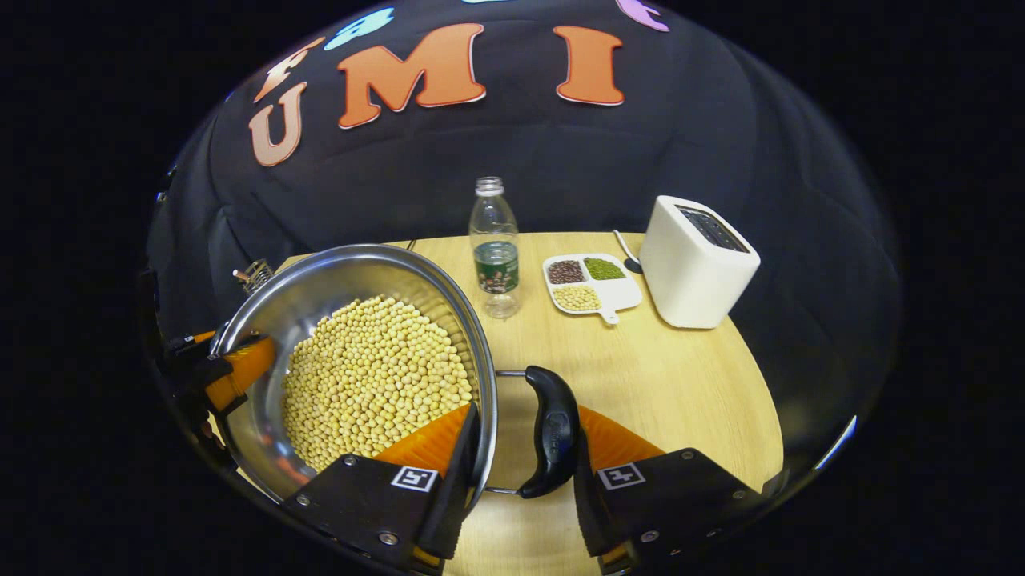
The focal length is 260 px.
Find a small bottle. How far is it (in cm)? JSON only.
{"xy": [492, 221], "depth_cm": 28.7}
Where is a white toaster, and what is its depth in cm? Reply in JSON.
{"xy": [699, 258], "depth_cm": 26.3}
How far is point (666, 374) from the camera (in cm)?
30.3
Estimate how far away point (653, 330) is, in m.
0.36
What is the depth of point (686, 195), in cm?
52.5
